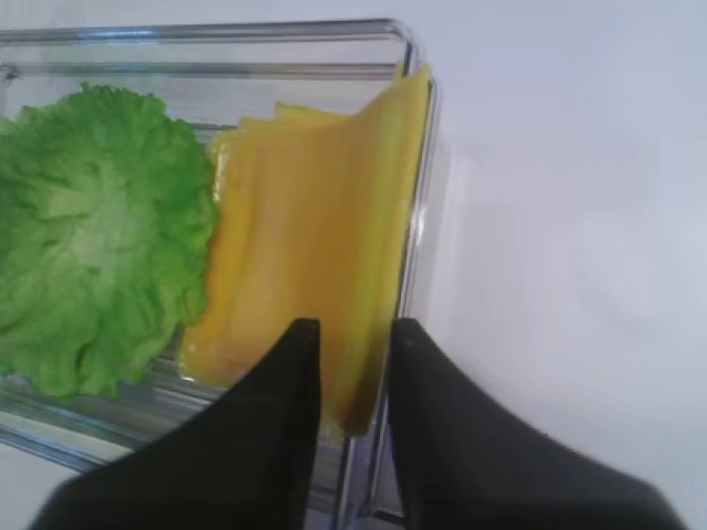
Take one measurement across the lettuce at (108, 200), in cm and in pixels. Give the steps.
Real span: about 12.0 cm
Opposite edges: (108, 86), (108, 395)
Span in the image = 395 - 86 = 309 px
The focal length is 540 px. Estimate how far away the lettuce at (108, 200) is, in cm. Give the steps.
Distance from the camera = focal length * real span / span in the image = 540 * 12.0 / 309 = 21.0 cm
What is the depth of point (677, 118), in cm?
17.7
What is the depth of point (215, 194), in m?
0.192
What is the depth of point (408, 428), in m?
0.092
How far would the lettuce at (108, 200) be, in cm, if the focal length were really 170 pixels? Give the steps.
Distance from the camera = focal length * real span / span in the image = 170 * 12.0 / 309 = 6.6 cm
